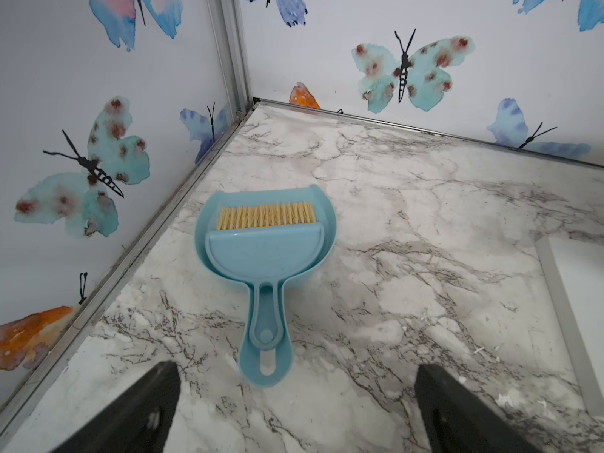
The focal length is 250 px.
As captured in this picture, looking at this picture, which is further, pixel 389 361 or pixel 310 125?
pixel 310 125

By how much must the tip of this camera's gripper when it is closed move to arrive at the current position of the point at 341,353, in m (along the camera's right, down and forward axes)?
(0.036, 0.049, 0.119)

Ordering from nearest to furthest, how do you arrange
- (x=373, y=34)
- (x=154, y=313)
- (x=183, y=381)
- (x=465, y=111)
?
(x=183, y=381)
(x=154, y=313)
(x=373, y=34)
(x=465, y=111)

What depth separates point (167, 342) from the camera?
21.2 cm

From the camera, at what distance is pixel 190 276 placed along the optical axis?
248 millimetres

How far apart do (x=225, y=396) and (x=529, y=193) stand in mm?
404

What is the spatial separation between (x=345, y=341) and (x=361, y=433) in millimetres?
60

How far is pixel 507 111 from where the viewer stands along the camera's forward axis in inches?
13.96

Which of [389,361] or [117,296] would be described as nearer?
[389,361]

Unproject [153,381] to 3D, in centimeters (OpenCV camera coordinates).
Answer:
(-4.8, 4.6, 7.9)

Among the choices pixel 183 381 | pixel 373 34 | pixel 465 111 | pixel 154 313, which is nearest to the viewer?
pixel 183 381

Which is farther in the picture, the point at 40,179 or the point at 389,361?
the point at 40,179

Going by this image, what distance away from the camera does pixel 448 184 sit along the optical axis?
0.335 m

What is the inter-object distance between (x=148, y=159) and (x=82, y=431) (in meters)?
0.336

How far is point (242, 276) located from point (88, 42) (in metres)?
0.258

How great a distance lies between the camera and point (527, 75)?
12.74 inches

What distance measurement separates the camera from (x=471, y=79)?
1.124ft

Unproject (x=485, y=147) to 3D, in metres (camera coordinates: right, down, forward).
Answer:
(0.270, -0.109, 0.385)

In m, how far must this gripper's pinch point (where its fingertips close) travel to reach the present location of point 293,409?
0.123

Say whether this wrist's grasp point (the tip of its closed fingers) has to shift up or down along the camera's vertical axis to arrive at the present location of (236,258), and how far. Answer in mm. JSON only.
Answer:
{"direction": "up", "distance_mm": 23}

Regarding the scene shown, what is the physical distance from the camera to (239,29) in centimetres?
38.5

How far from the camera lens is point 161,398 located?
0.082 metres

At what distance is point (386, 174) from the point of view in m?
0.344

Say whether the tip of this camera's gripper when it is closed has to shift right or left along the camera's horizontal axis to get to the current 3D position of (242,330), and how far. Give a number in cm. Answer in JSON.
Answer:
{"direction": "left", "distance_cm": 5.0}

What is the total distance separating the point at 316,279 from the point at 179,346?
132 mm

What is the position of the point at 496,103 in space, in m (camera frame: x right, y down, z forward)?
(0.261, -0.155, 0.351)

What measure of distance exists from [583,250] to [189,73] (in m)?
0.499
